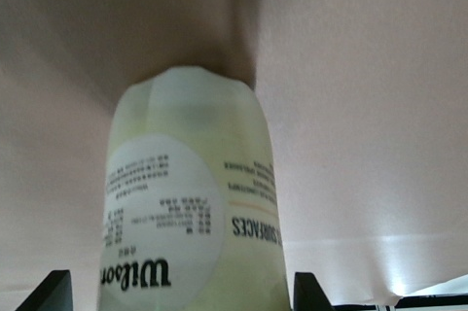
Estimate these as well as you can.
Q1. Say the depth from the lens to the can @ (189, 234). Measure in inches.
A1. About 4.9 inches

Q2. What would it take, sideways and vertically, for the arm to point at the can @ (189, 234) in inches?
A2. 0.2 inches right, then 1.5 inches up

